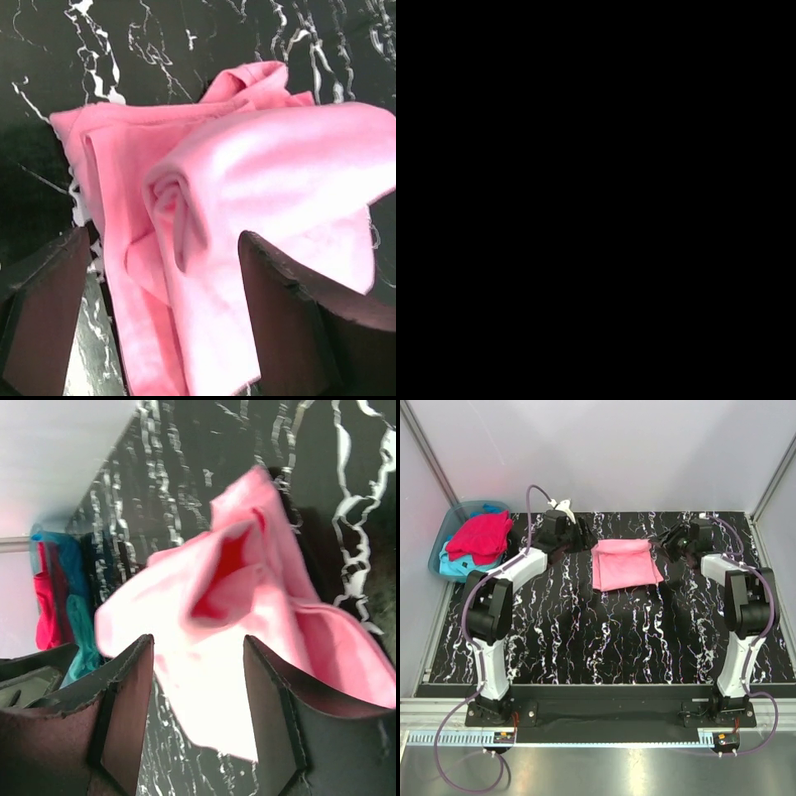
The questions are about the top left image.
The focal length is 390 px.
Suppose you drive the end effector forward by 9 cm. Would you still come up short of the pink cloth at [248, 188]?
Nope.
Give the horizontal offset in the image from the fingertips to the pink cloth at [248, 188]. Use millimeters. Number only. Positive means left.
-41
